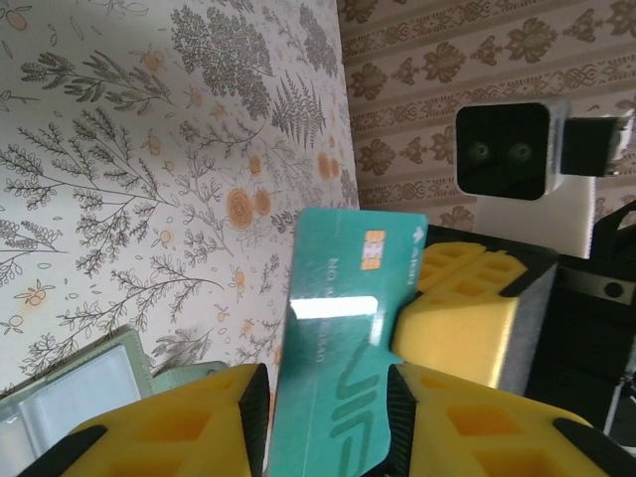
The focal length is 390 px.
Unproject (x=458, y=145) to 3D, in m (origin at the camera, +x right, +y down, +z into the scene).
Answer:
(0.064, -0.044, 0.180)

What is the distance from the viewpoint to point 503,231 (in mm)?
188

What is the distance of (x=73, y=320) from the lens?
0.22 meters

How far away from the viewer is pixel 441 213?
0.69m

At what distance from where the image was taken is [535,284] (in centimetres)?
13.0

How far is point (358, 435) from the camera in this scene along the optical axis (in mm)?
117

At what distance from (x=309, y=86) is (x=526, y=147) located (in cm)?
42.3

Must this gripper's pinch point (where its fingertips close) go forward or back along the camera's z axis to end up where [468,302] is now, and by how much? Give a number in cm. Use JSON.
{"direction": "forward", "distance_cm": 2.7}

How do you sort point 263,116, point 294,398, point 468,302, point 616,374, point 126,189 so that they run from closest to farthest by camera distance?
1. point 294,398
2. point 468,302
3. point 616,374
4. point 126,189
5. point 263,116

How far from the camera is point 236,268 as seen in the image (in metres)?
0.36

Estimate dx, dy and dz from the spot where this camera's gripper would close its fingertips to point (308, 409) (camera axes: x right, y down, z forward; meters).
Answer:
(-0.005, 0.010, 0.006)

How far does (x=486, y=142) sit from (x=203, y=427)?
158 millimetres

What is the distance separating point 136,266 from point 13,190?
84 millimetres

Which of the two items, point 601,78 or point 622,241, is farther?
point 601,78

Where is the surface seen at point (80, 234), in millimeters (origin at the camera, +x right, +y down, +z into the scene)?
(-143, -3, 228)

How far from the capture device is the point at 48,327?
0.21m

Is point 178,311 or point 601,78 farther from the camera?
point 601,78

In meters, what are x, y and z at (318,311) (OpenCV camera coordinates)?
(-0.001, 0.018, 0.096)

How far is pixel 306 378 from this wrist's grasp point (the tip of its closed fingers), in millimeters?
7

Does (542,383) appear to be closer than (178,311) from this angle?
Yes

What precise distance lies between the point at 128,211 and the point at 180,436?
220 millimetres

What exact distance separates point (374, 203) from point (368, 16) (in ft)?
1.13

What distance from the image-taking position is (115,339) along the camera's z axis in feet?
0.79

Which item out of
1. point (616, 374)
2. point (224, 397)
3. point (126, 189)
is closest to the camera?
point (224, 397)

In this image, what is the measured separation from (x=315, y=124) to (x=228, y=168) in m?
0.22

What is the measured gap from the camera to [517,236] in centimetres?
18.4

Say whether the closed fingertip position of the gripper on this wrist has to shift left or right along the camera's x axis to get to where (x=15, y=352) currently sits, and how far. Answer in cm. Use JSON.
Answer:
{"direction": "left", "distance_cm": 15.6}
